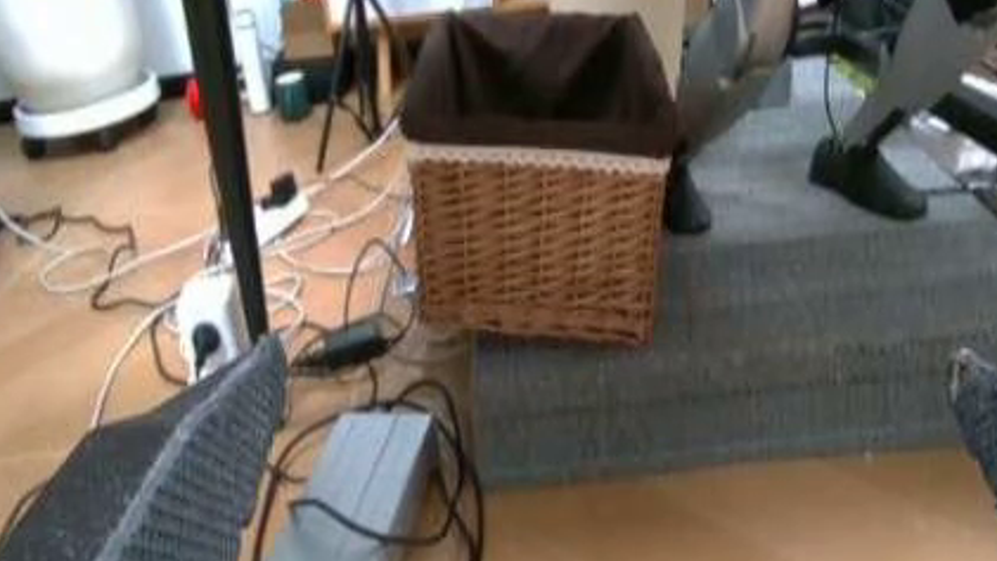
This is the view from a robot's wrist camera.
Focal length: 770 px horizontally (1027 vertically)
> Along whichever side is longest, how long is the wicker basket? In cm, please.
29.1
